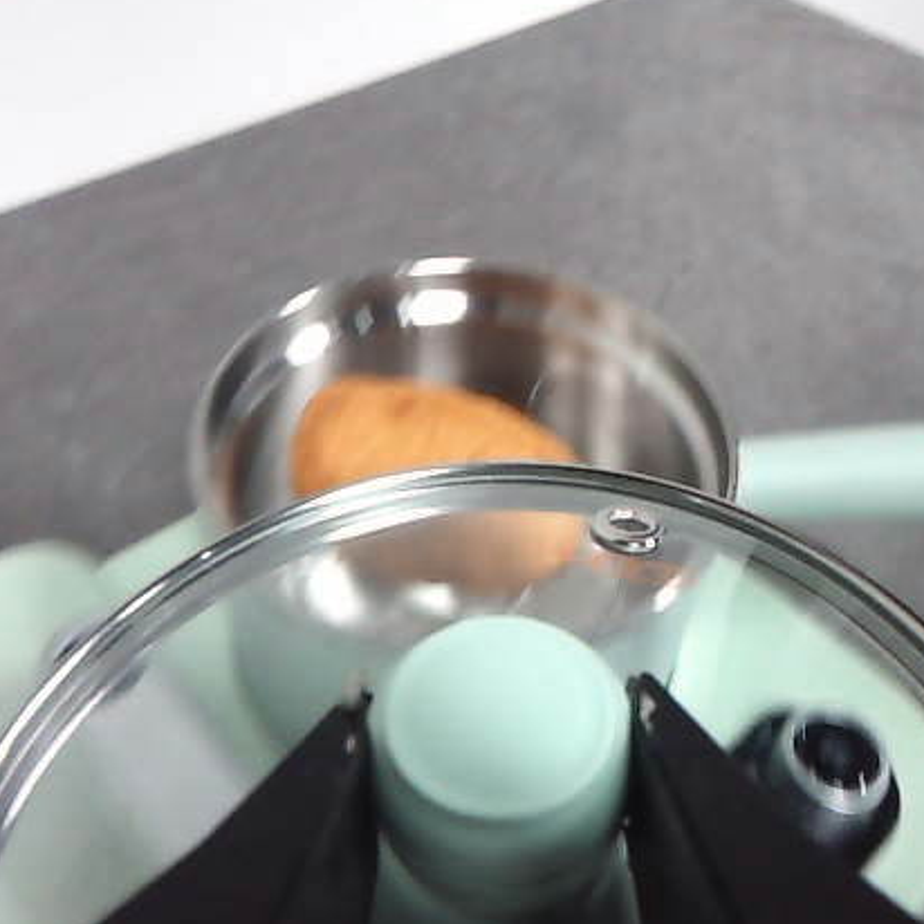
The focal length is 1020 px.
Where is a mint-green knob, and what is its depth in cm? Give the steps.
Pixel: (501, 718)
Opposite edges: (500, 617), (500, 909)
Apparent size = 909 - 617 = 292 px
Real size ~ 3.1 cm
Distance from the camera = focal length * real size / apparent size = 1020 * 3.1 / 292 = 10.8 cm
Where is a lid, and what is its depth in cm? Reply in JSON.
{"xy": [167, 761], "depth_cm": 16.5}
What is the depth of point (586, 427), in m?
0.35
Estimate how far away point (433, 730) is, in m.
0.11
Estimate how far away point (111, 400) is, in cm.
49.4
